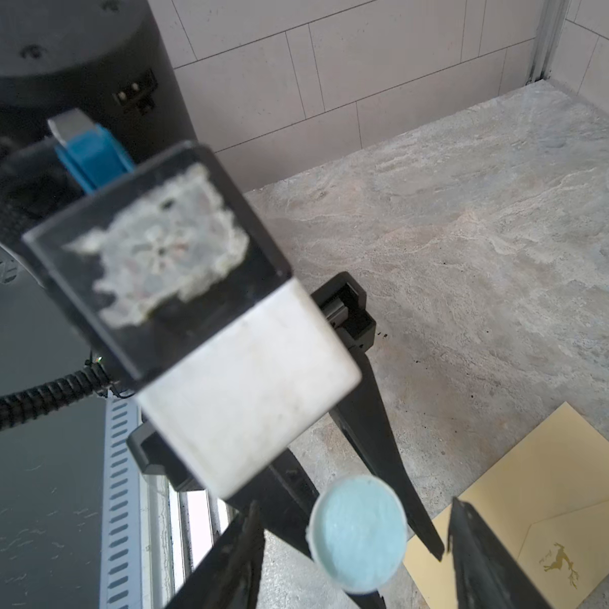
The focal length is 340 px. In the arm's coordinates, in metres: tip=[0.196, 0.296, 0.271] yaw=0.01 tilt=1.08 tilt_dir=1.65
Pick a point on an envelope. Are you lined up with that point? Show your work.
Envelope: at (567, 504)
Going straight down, the gripper lands at: (354, 527)
Gap right in the picture ≈ 0.167 m
Gap up in the picture ≈ 0.040 m
Picture right, in the arm's axes = (cos(yaw), sin(yaw)) = (cos(0.01), sin(0.01)) = (1.000, 0.010)
Picture up, in the arm's axes = (-sin(yaw), cos(yaw)) = (-0.010, 1.000)
Move = gap right × picture right + gap up × picture up = 0.167 × (1.000, 0.010) + 0.040 × (-0.010, 1.000) = (0.167, 0.042) m
New position = tip + move = (0.196, 0.296) + (0.167, 0.042) = (0.363, 0.338) m
Distance to move = √(0.167² + 0.042²) = 0.172 m
Lined up (within 0.02 m)? 0.172 ≥ 0.02, so no
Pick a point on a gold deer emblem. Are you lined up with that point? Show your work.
Gold deer emblem: at (561, 552)
Going straight down, the gripper lands at: (354, 527)
Gap right in the picture ≈ 0.151 m
Gap up in the picture ≈ 0.004 m
Picture right, in the arm's axes = (cos(yaw), sin(yaw)) = (cos(0.01), sin(0.01)) = (1.000, 0.010)
Picture up, in the arm's axes = (-sin(yaw), cos(yaw)) = (-0.010, 1.000)
Move = gap right × picture right + gap up × picture up = 0.151 × (1.000, 0.010) + 0.004 × (-0.010, 1.000) = (0.151, 0.006) m
New position = tip + move = (0.196, 0.296) + (0.151, 0.006) = (0.347, 0.302) m
Distance to move = √(0.151² + 0.006²) = 0.151 m
Lined up (within 0.02 m)? 0.151 ≥ 0.02, so no
